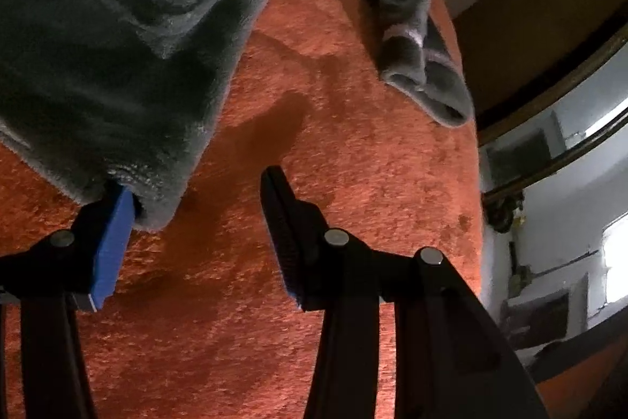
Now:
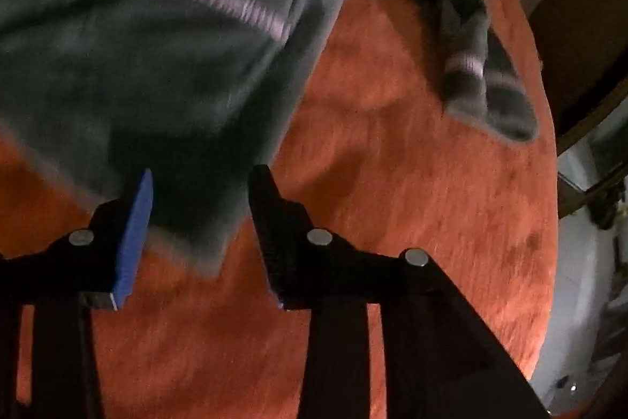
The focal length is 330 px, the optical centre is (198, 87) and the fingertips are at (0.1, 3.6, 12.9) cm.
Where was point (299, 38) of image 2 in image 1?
out of view
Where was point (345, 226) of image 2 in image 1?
[293, 177]
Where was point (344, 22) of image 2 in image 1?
out of view
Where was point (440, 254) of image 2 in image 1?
[386, 225]
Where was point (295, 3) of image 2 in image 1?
out of view
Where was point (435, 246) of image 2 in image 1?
[381, 215]
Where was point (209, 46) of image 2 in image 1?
out of view
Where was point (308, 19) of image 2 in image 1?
out of view
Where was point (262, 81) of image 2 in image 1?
[217, 8]
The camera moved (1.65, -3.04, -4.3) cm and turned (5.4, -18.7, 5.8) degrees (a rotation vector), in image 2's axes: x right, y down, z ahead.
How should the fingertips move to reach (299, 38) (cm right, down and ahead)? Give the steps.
In image 1: out of view, so can't triangulate
Estimated depth ~ 24.8 cm
Right of the camera ~ 7.9 cm
Down from the camera ~ -3.8 cm
Offset = (right, down, depth) - fingertips = (7.9, -3.8, 24.8) - (0.1, 3.6, 12.9) = (7.8, -7.4, 11.9) cm
Between the fingers? no
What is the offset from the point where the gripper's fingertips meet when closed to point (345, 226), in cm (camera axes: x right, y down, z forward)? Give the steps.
In image 1: (293, 177)
Lens distortion: too large to triangulate
Estimated depth ~ 18.9 cm
Right of the camera ~ 9.7 cm
Down from the camera ~ 9.2 cm
Offset = (right, down, depth) - fingertips = (9.7, 9.2, 18.9) - (0.1, 3.6, 12.9) = (9.6, 5.6, 6.0) cm
Between the fingers? no
